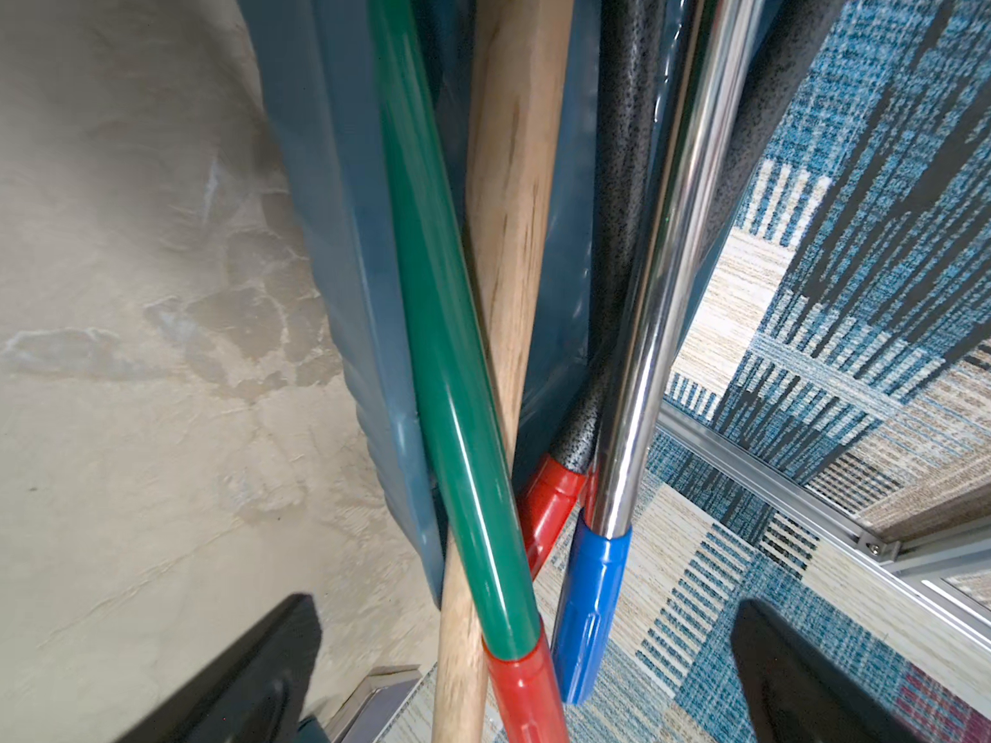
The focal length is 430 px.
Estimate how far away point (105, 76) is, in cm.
9.4
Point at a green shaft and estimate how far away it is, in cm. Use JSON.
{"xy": [444, 333], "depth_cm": 10.8}
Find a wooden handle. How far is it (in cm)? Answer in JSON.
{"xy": [522, 36], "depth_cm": 11.8}
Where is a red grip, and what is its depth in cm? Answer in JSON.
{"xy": [526, 687], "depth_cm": 16.2}
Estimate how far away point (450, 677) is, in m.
0.177
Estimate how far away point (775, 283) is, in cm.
41.5
